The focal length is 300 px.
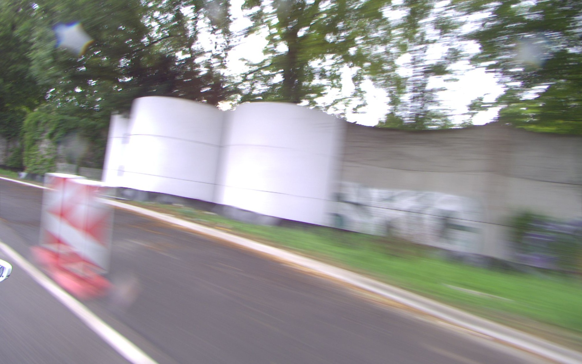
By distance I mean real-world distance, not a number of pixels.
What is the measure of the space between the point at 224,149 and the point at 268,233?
549cm

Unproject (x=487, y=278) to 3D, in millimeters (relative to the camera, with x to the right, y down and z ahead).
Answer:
(4311, 1871, 6612)

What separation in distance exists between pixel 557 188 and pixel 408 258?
650 cm

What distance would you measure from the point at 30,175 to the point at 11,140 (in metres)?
7.37

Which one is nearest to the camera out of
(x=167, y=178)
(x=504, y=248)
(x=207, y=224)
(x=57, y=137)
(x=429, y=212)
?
(x=207, y=224)

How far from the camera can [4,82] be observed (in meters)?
22.0

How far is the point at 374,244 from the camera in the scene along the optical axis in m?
7.14

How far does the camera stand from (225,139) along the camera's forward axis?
41.2 feet

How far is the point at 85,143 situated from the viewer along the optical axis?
62.1ft

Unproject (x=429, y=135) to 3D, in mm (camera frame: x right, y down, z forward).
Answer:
(5096, -1947, 11073)

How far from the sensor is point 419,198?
11060 mm

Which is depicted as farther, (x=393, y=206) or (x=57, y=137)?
(x=57, y=137)

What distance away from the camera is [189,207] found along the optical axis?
11652 mm

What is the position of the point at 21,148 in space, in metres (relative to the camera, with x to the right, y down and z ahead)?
(-20.66, -3.06, 22.77)

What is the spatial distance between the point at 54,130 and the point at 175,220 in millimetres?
14943

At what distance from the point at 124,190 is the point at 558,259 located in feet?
49.9

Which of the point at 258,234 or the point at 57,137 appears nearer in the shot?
the point at 258,234

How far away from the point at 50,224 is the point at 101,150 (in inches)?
588

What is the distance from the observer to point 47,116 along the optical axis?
18525 mm

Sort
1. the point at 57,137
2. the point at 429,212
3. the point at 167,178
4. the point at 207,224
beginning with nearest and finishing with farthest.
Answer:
the point at 207,224 < the point at 429,212 < the point at 167,178 < the point at 57,137

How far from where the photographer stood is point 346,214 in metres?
11.4

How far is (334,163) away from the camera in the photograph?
10.9 meters

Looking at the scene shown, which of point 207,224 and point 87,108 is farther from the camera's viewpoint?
point 87,108
